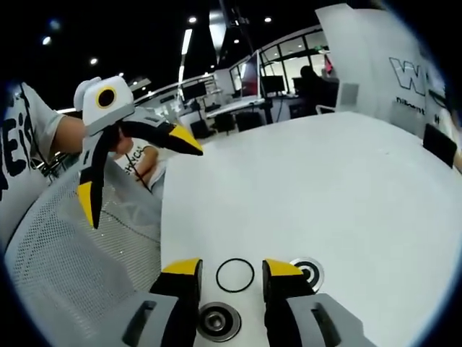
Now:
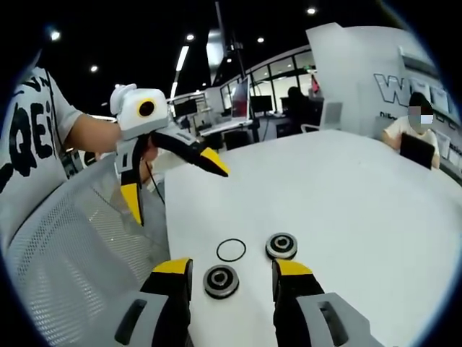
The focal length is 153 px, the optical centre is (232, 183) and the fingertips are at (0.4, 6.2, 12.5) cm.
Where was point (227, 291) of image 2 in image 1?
[226, 337]
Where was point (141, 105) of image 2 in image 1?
[100, 95]
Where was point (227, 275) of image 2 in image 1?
[224, 319]
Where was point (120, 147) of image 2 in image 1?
[86, 144]
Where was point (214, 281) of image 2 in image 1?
[208, 326]
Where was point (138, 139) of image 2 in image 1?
[104, 132]
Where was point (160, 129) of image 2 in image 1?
[127, 116]
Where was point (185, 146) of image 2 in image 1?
[153, 129]
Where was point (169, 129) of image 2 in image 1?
[136, 114]
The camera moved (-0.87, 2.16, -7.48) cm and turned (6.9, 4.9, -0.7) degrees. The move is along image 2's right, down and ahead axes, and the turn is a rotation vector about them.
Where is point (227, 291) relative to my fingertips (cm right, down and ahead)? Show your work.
In image 1: (226, 337)
Lens distortion: too large to triangulate
Depth by eye ≈ 13.7 cm
Right of the camera ≈ -0.5 cm
Down from the camera ≈ 11.7 cm
Offset = (right, down, depth) − fingertips = (-0.5, 11.7, 13.7) − (0.4, 6.2, 12.5) = (-0.9, 5.5, 1.2) cm
Is that point where the fingertips would close? no
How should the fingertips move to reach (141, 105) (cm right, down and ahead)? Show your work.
In image 1: (100, 95)
Lens distortion: too large to triangulate
Depth by eye ≈ 15.4 cm
Right of the camera ≈ -11.8 cm
Down from the camera ≈ -10.2 cm
Offset = (right, down, depth) − fingertips = (-11.8, -10.2, 15.4) − (0.4, 6.2, 12.5) = (-12.2, -16.4, 2.9) cm
Is that point where the fingertips would close? no
